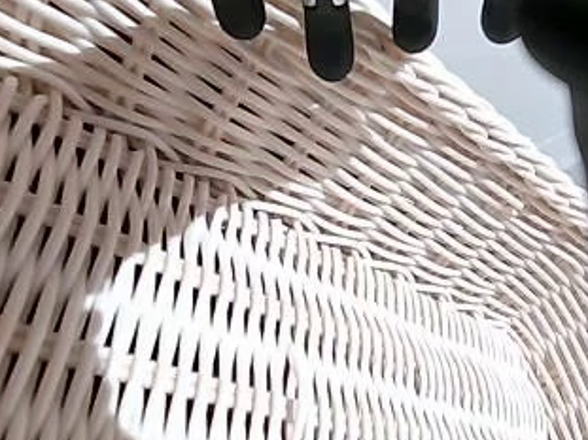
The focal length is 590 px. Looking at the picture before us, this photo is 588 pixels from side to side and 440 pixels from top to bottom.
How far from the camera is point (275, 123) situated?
0.168m

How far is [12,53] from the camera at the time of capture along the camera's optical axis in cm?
14.1

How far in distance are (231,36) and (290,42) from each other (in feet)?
0.049

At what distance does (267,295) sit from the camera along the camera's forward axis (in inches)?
6.54

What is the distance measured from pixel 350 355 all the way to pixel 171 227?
2.62 inches

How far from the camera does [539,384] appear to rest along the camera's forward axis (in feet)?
0.815

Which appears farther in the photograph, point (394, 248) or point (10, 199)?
point (394, 248)

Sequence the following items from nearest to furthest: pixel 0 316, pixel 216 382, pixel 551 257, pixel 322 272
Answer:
pixel 0 316, pixel 216 382, pixel 322 272, pixel 551 257

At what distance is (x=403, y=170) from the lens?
19.0cm

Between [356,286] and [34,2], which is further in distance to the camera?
[356,286]

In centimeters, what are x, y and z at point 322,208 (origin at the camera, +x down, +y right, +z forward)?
(-0.4, 0.9, 19.0)

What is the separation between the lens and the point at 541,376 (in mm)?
249

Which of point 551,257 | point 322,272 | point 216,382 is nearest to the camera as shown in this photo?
point 216,382

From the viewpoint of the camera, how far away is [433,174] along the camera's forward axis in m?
0.193

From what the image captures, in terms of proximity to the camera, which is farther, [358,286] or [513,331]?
[513,331]

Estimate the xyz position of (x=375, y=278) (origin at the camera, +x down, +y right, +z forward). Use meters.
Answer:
(0.020, 0.028, 0.205)

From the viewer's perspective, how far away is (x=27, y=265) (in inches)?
4.90

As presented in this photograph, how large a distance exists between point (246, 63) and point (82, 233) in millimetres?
59

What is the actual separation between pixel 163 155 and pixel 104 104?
21 millimetres

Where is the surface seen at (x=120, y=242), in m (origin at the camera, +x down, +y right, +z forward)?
(0.005, -0.040, 0.141)

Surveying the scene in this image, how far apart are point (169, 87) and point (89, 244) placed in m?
0.046

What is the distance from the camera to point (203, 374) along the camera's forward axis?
5.55 inches
